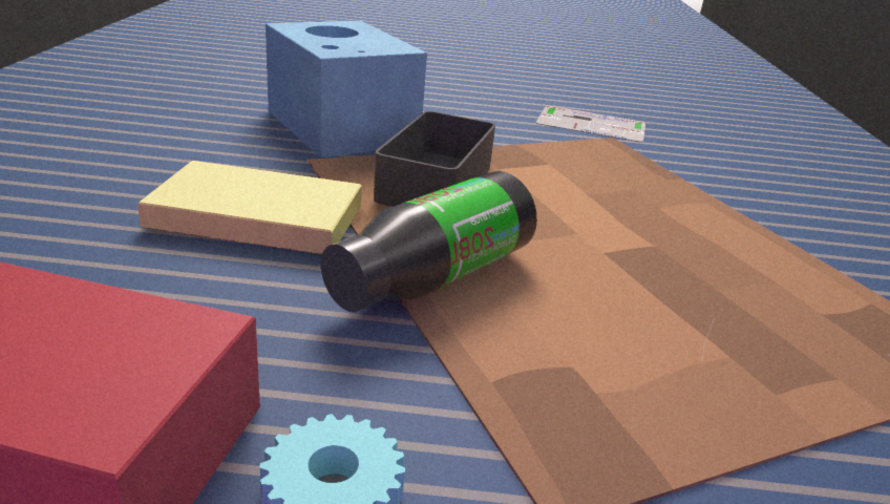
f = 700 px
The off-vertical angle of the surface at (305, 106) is 0 degrees.
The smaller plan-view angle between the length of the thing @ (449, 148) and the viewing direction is 15 degrees.
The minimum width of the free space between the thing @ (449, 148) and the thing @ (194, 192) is 1.1 centimeters.
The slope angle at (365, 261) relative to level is 41 degrees.
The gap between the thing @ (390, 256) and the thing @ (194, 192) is 2.6 centimeters.
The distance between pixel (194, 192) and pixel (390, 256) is 13.5 centimeters.
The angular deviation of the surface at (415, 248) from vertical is 36 degrees.
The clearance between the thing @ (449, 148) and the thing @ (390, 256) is 1.9 centimeters.
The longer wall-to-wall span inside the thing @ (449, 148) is 8.9 centimeters.
